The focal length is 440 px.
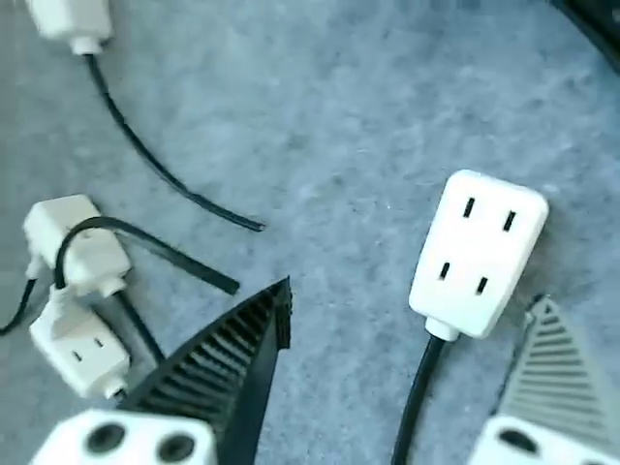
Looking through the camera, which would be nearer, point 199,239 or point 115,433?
point 115,433

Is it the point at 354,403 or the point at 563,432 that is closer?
the point at 563,432

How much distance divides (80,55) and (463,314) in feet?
0.719

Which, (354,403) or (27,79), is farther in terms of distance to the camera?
(27,79)

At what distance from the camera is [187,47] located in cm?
19.4

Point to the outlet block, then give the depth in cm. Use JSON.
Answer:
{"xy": [477, 254], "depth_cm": 13.7}

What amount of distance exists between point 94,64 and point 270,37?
0.325 feet

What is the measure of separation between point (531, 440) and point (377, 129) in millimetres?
117

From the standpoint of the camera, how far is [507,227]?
0.132 m

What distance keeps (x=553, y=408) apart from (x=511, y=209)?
66 millimetres

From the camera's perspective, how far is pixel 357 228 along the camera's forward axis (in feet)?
0.564

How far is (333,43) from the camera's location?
0.539ft

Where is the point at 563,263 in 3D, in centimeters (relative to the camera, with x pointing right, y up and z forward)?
(8.2, -1.0, 14.3)

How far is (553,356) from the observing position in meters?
0.092

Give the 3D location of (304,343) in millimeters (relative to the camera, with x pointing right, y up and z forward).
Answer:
(-2, -48, 191)

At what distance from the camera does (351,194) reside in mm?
171

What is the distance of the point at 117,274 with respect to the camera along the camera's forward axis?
0.225m

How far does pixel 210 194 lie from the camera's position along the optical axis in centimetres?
20.1
